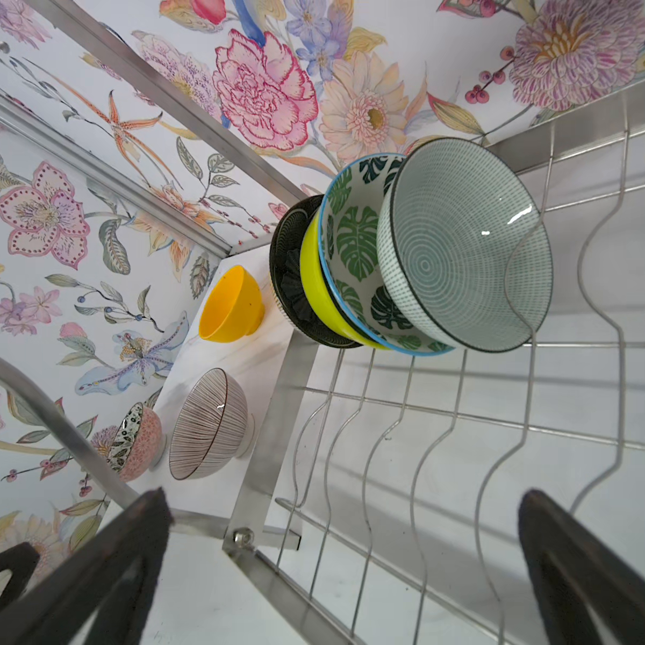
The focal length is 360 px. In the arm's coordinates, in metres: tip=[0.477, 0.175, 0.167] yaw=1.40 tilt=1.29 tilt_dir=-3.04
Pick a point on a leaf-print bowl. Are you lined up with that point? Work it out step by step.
Leaf-print bowl: pixel (349, 211)
Spot straight below the gripper: (545, 570)
Gap right in the image ≈ -0.020 m
Gap up in the image ≈ 0.181 m
Image right, in the arm's axes = (cos(yaw), sin(yaw)) = (cos(1.40), sin(1.40)) = (0.170, 0.985)
Image up, in the arm's axes = (-sin(yaw), cos(yaw)) = (-0.985, 0.170)
Move = gap right · image right + gap up · image up = -0.020 · (0.170, 0.985) + 0.181 · (-0.985, 0.170) = (-0.182, 0.011) m
Target = tip + move = (0.477, 0.175) + (-0.182, 0.011) = (0.295, 0.186) m
Length of the move = √((-0.182)² + 0.011²) = 0.182 m
Lined up (within 0.02 m)? 0.182 ≥ 0.02, so no
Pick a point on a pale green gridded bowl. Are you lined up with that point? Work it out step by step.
Pale green gridded bowl: pixel (460, 209)
Spot straight below the gripper: (545, 570)
Gap right in the image ≈ 0.040 m, ignoring height (the point only appears left of the landing spot because of the viewpoint)
Gap up in the image ≈ 0.159 m
Image right, in the arm's axes = (cos(yaw), sin(yaw)) = (cos(1.40), sin(1.40)) = (0.170, 0.985)
Image up, in the arm's axes = (-sin(yaw), cos(yaw)) = (-0.985, 0.170)
Move = gap right · image right + gap up · image up = 0.040 · (0.170, 0.985) + 0.159 · (-0.985, 0.170) = (-0.150, 0.066) m
Target = tip + move = (0.477, 0.175) + (-0.150, 0.066) = (0.327, 0.241) m
Length of the move = √((-0.150)² + 0.066²) = 0.164 m
Lined up (within 0.02 m)? 0.164 ≥ 0.02, so no
